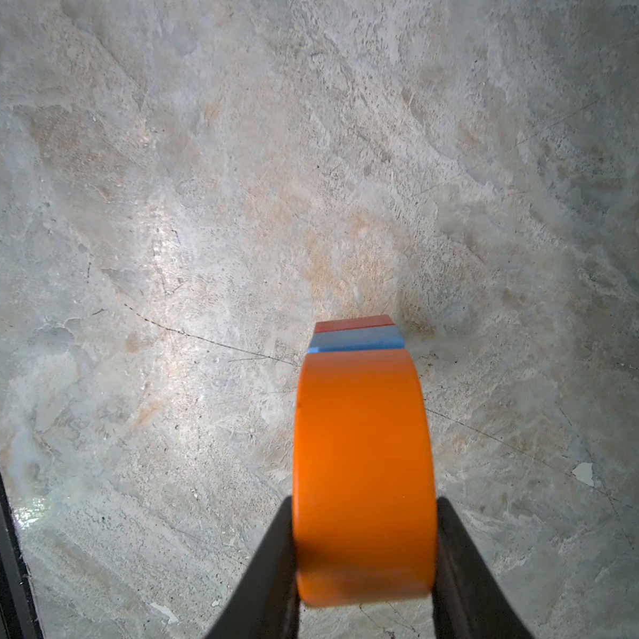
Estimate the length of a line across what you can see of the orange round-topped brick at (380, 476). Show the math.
True size ~ 3.1 cm
Edge pixels: (293, 481), (433, 473)
Size in the image = sqrt((433 - 293)**2 + (481 - 473)**2) = 140 px
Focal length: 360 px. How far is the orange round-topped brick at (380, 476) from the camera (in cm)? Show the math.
Distance from the camera = focal length * true size / size in the image = 360 * 3.1 / 140 = 8.0 cm
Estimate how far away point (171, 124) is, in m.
0.20
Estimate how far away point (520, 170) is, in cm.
22.6
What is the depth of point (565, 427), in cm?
25.7
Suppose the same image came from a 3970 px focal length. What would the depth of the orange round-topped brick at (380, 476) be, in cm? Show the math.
Distance from the camera = focal length * true size / size in the image = 3970 * 3.1 / 140 = 87.9 cm
